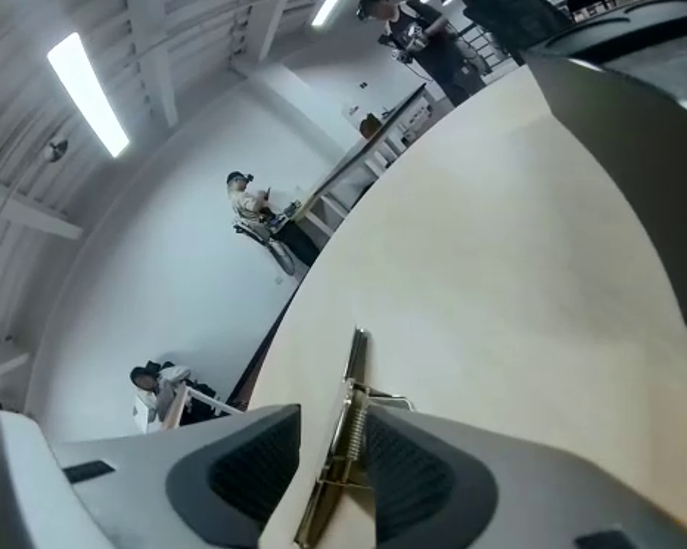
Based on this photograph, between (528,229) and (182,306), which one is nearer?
(528,229)

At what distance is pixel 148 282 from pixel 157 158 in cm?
147.8

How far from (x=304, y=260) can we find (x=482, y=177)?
7.996 feet

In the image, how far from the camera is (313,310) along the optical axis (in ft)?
1.102

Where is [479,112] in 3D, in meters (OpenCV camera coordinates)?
(0.239, -0.288, 0.316)

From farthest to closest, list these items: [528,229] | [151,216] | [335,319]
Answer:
[151,216] → [335,319] → [528,229]

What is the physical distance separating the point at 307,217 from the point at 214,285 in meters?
1.368

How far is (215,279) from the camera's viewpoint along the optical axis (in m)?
2.431

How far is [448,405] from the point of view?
0.108 metres

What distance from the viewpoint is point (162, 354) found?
6.916 ft

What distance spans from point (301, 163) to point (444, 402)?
3376mm

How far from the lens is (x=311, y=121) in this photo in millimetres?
2855

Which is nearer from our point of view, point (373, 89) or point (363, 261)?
point (363, 261)

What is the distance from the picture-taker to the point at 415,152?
43.2cm

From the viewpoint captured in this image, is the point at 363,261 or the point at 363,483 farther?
the point at 363,261

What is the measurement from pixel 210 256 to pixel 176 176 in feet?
3.484

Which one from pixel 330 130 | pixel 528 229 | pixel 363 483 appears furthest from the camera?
pixel 330 130

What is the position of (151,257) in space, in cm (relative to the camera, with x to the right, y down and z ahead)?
(-218.4, -23.5, 206.1)

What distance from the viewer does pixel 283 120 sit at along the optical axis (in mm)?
2835

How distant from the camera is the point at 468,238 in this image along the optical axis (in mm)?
179

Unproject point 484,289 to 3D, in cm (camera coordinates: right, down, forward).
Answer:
(9.6, 0.9, 13.8)

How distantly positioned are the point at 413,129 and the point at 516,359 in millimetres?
4743

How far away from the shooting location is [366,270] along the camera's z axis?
11.12 inches
